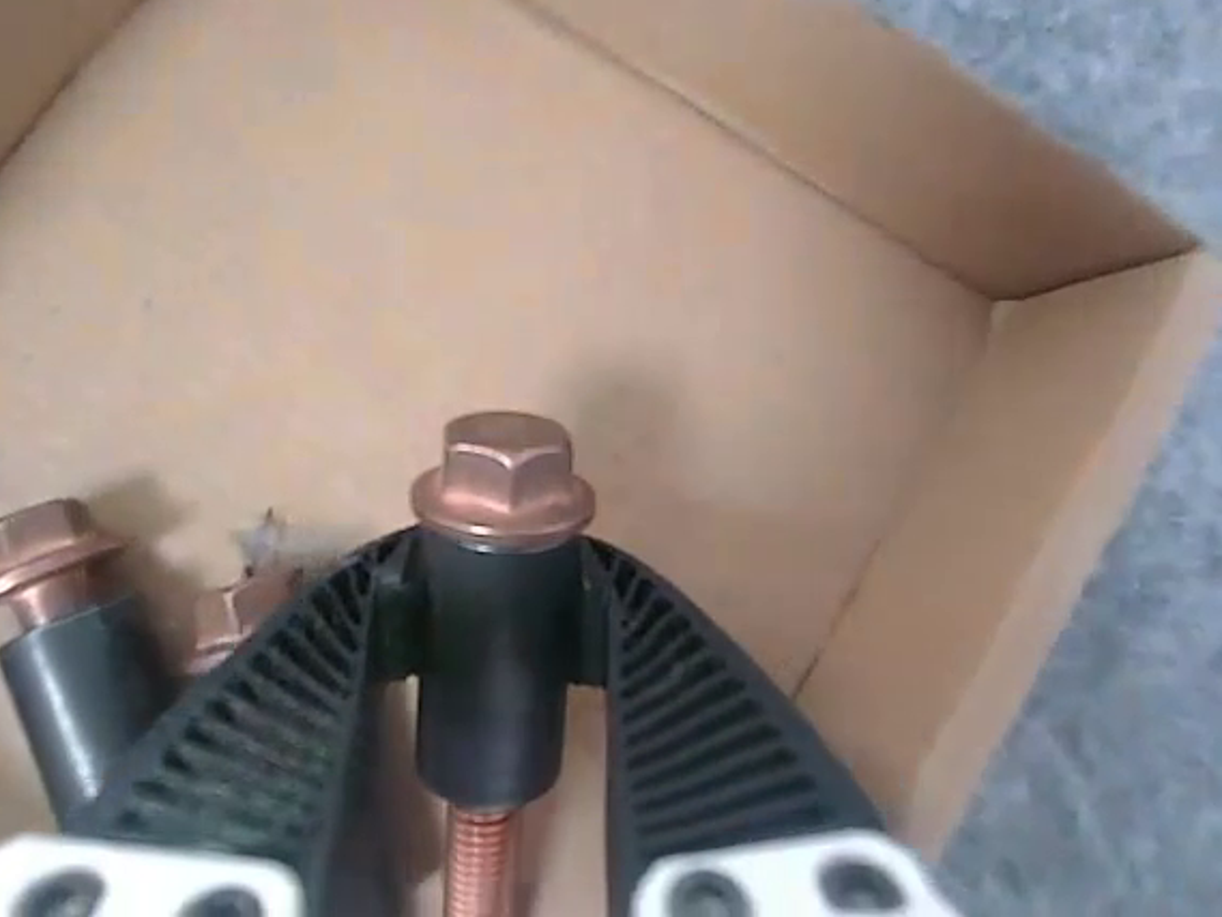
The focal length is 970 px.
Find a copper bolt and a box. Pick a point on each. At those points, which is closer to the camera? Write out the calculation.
Copper bolt: pixel (31, 557), depth: about 15.2 cm
Box: pixel (387, 166), depth: about 18.8 cm
Depths: 15.2 < 18.8
Closer: copper bolt
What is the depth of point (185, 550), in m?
0.174
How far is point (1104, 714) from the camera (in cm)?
21.6
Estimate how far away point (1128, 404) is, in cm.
15.9
